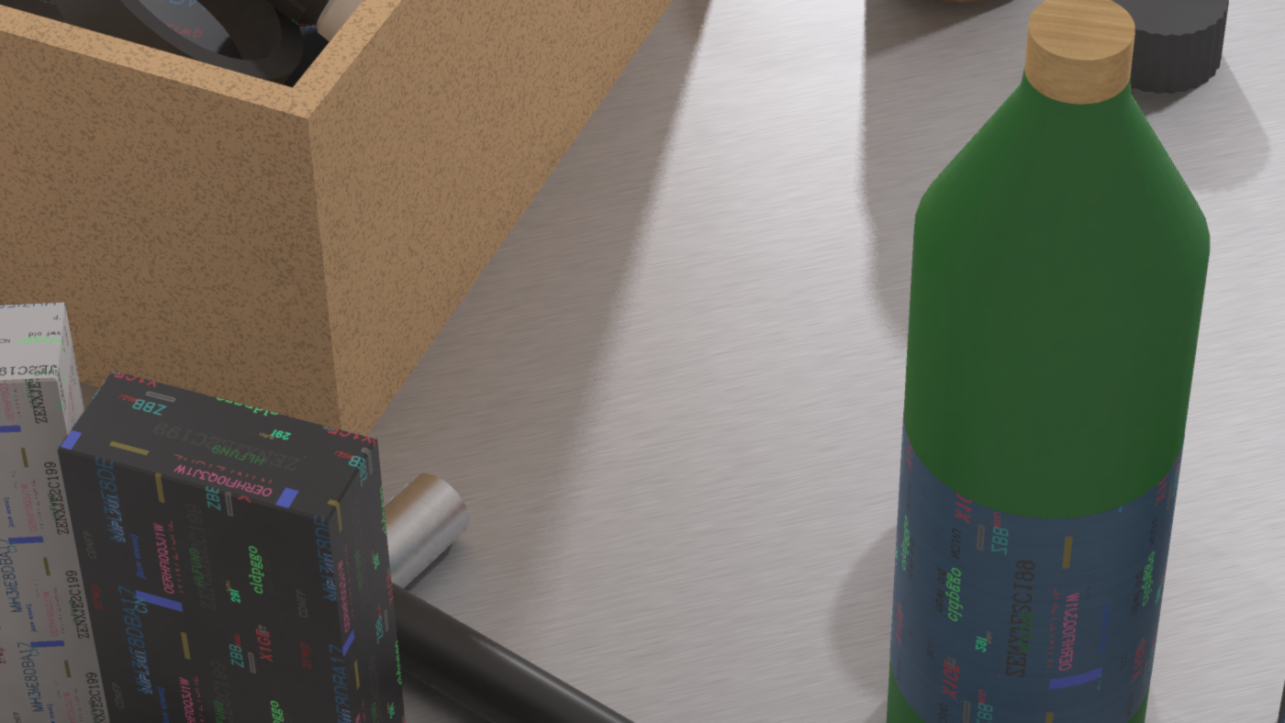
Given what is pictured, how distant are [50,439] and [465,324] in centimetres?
27.2

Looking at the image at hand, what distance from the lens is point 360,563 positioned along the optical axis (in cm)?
104.8

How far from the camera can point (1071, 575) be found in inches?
41.46

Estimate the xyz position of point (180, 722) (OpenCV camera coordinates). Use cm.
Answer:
(-15.1, 11.8, 111.0)

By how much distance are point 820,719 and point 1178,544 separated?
156 millimetres

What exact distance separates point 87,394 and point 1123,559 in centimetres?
43.9

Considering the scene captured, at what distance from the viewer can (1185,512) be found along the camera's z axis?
1.25 meters

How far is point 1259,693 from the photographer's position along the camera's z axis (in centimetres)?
118.5

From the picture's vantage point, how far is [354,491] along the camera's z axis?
40.43 inches

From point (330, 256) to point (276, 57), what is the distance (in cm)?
9.9

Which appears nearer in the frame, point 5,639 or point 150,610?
point 150,610

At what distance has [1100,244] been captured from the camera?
3.194 ft

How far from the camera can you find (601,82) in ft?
4.64

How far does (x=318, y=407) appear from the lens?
49.35 inches

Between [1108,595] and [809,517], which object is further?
[809,517]

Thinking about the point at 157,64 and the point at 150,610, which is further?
the point at 157,64

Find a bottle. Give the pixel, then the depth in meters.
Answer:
(1045, 396), 0.999 meters

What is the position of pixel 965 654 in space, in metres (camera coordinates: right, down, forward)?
(0.103, 0.094, 1.089)
